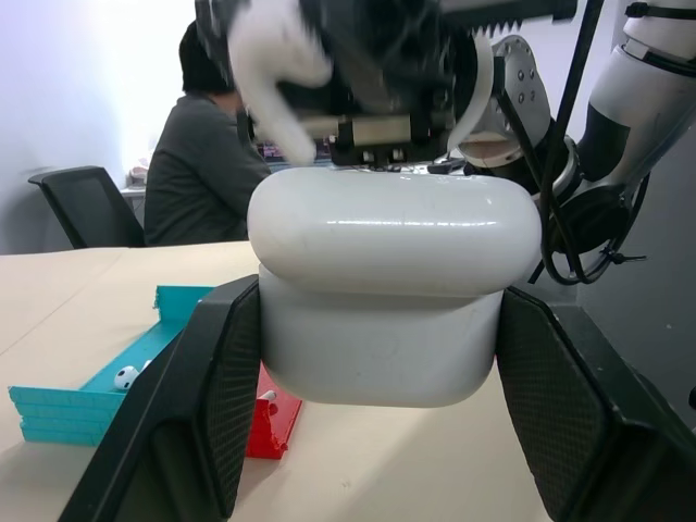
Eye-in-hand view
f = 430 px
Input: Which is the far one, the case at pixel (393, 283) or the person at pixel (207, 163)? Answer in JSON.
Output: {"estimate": "person"}
